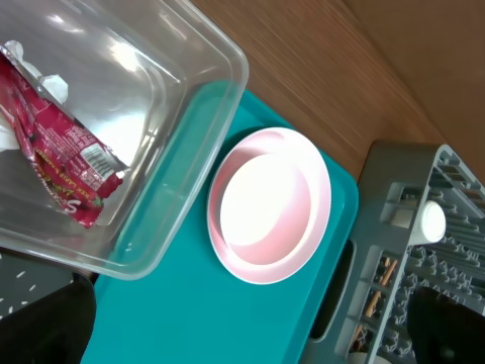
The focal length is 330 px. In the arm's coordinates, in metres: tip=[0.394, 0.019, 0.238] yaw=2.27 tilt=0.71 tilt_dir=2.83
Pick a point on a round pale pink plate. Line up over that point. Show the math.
Round pale pink plate: at (277, 262)
Where the gripper would land: (97, 200)
Offset right in the picture ≈ 0.203 m
Offset up in the picture ≈ -0.095 m
Picture right, in the arm's axes = (cos(yaw), sin(yaw)) = (cos(2.27), sin(2.27)) = (-0.644, 0.765)
Picture up, in the arm's axes = (-sin(yaw), cos(yaw)) = (-0.765, -0.644)
Move = offset right × picture right + offset up × picture up = 0.203 × (-0.644, 0.765) + (-0.095) × (-0.765, -0.644) = (-0.058, 0.216) m
New position = tip + move = (0.394, 0.019) + (-0.058, 0.216) = (0.336, 0.235) m
Distance to move = √((-0.058)² + 0.216²) = 0.224 m
Lined up already (within 0.02 m)? 0.224 ≥ 0.02, so no
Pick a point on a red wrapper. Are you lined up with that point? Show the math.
Red wrapper: at (73, 160)
Where the gripper would land: (97, 200)
Offset right in the picture ≈ -0.016 m
Offset up in the picture ≈ 0.034 m
Picture right, in the arm's axes = (cos(yaw), sin(yaw)) = (cos(2.27), sin(2.27)) = (-0.644, 0.765)
Picture up, in the arm's axes = (-sin(yaw), cos(yaw)) = (-0.765, -0.644)
Move = offset right × picture right + offset up × picture up = -0.016 × (-0.644, 0.765) + 0.034 × (-0.765, -0.644) = (-0.016, -0.034) m
New position = tip + move = (0.394, 0.019) + (-0.016, -0.034) = (0.378, -0.015) m
Distance to move = √((-0.016)² + (-0.034)²) = 0.038 m
Lined up (within 0.02 m)? 0.038 ≥ 0.02, so no
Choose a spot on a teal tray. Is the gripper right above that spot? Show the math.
Teal tray: at (183, 316)
Where the gripper would land: (97, 200)
Offset right in the picture ≈ 0.087 m
Offset up in the picture ≈ -0.139 m
Picture right, in the arm's axes = (cos(yaw), sin(yaw)) = (cos(2.27), sin(2.27)) = (-0.644, 0.765)
Picture up, in the arm's axes = (-sin(yaw), cos(yaw)) = (-0.765, -0.644)
Move = offset right × picture right + offset up × picture up = 0.087 × (-0.644, 0.765) + (-0.139) × (-0.765, -0.644) = (0.050, 0.156) m
New position = tip + move = (0.394, 0.019) + (0.050, 0.156) = (0.444, 0.175) m
Distance to move = √(0.050² + 0.156²) = 0.164 m
Lined up (within 0.02 m)? 0.164 ≥ 0.02, so no
